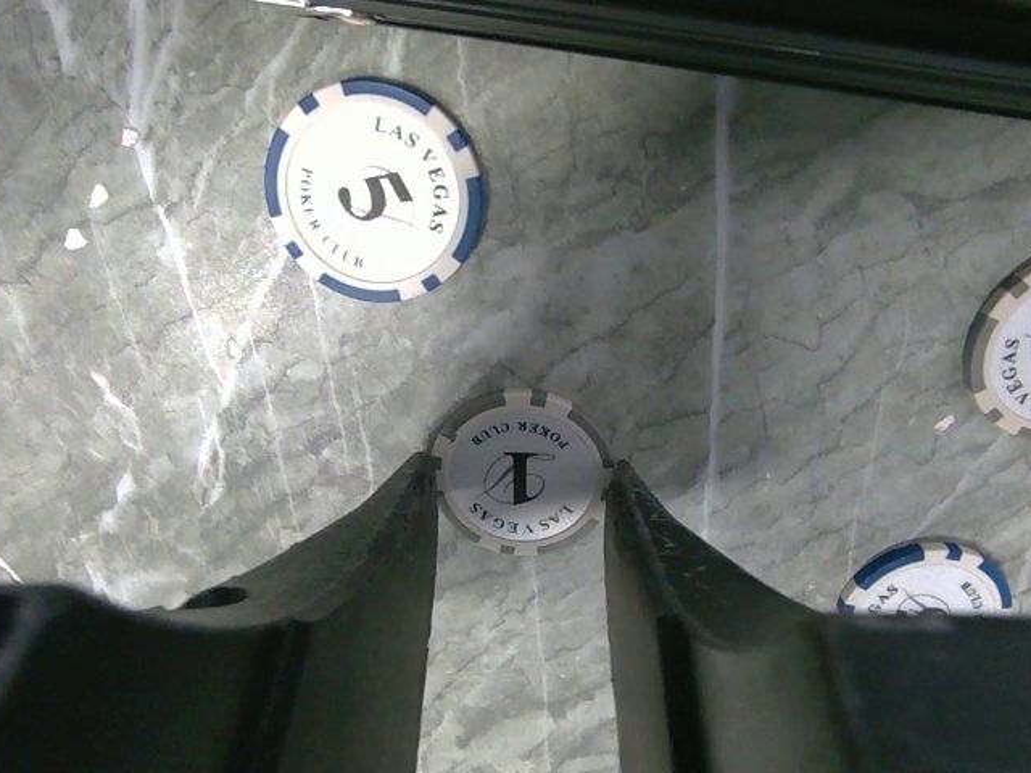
### Tell me the width of the chip @ <376, 202> in the real world.
About 0.040 metres across.

### Please report the distance between the lens and the chip @ <376, 202>.
Around 0.127 metres.

